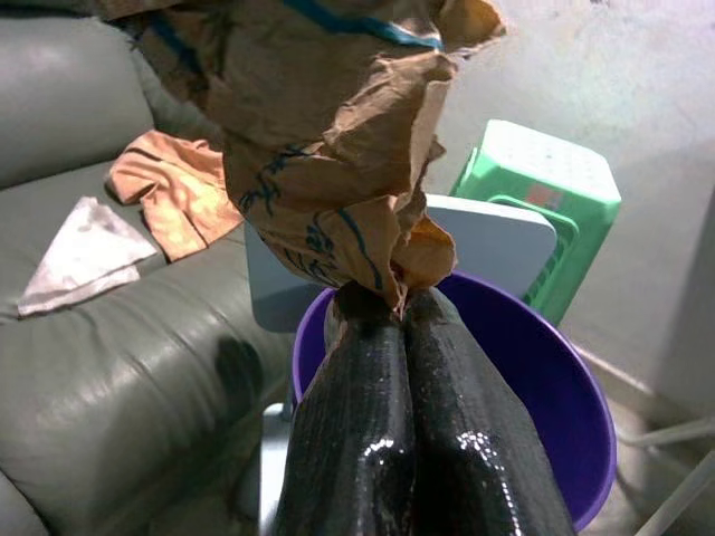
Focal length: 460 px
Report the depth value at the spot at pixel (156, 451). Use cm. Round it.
51 cm or so.
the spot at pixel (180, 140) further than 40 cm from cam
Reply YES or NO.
YES.
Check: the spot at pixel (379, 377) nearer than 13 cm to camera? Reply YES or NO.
YES.
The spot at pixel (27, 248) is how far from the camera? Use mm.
I'd estimate 625 mm.
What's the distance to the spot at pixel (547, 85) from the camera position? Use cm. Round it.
Around 102 cm.
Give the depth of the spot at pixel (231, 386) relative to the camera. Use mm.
It's roughly 583 mm from the lens.
